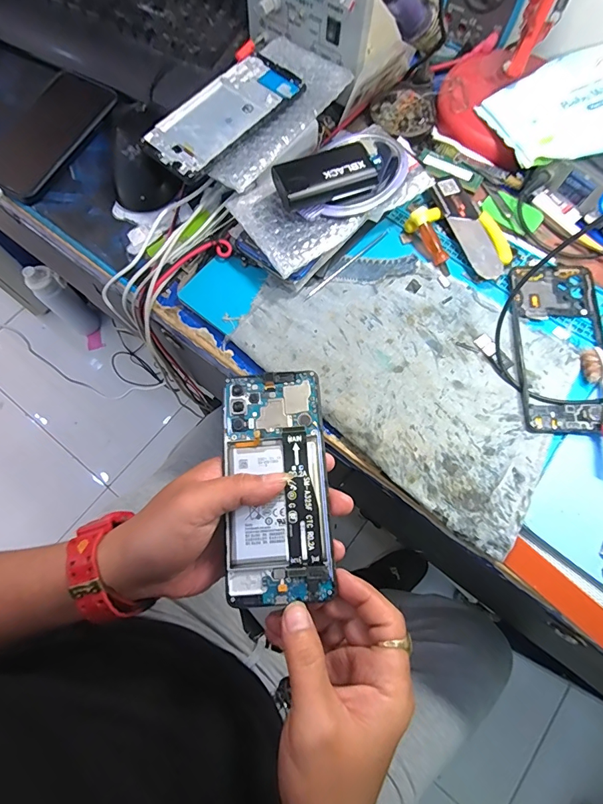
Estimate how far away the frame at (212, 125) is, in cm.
37.6
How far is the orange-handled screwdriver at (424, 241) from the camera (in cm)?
38.5
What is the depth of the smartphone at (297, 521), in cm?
27.6
